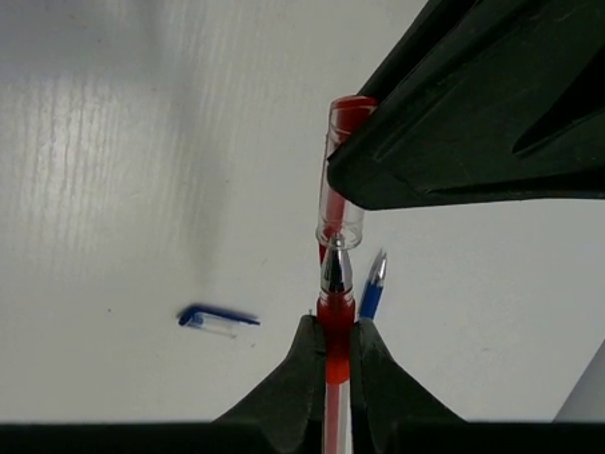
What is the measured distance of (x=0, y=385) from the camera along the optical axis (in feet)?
0.90

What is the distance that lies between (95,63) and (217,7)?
0.180 ft

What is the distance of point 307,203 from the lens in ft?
0.98

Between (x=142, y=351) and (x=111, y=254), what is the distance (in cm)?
6.8

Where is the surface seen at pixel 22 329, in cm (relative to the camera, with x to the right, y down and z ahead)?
(-13.5, 5.0, 26.3)

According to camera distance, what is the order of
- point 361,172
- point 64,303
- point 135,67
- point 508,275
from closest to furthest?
point 361,172 < point 135,67 < point 64,303 < point 508,275

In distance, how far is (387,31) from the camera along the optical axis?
0.27 m

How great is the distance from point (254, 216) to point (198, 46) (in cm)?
9.3

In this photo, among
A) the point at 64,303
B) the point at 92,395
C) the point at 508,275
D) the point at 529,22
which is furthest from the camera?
the point at 508,275

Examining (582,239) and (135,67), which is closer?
(135,67)

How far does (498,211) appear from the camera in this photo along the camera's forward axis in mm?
379

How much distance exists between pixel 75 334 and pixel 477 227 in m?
0.27

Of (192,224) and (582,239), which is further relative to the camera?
(582,239)

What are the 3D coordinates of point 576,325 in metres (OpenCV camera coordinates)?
(0.296, 0.106, 0.539)

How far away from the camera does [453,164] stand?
0.10 metres

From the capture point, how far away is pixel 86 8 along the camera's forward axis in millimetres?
209

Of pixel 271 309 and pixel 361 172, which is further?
pixel 271 309

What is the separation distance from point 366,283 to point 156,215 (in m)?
0.15

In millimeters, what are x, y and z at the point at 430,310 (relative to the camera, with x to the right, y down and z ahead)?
(101, 66, 404)

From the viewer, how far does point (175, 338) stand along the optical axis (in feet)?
1.01

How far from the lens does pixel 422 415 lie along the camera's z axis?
7.7cm

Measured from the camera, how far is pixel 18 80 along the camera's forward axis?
0.694 ft
